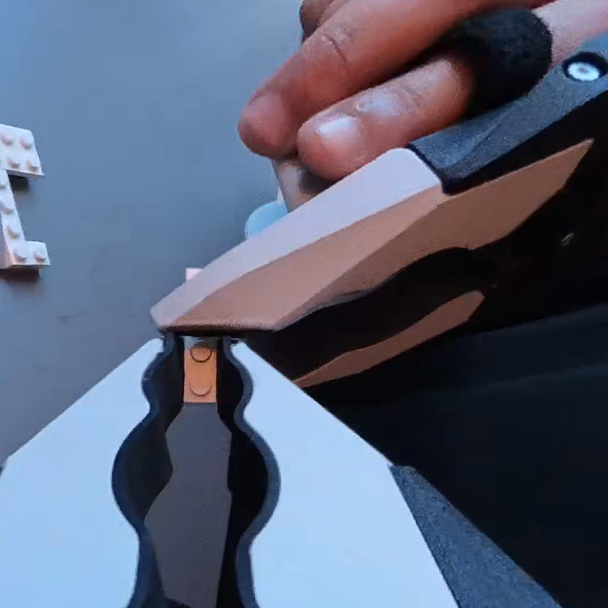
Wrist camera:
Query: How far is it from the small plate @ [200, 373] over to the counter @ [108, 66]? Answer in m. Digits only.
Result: 0.195
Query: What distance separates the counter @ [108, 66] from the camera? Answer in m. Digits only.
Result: 0.277
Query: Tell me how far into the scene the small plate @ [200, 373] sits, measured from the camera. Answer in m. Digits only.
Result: 0.136
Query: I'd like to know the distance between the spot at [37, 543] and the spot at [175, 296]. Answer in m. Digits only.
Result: 0.068
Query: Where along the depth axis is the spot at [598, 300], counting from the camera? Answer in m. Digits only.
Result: 0.349
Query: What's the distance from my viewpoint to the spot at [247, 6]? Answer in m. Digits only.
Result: 0.435
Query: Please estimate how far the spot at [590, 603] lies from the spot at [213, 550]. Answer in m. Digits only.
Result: 0.151
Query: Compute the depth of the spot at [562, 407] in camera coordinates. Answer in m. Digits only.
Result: 0.307
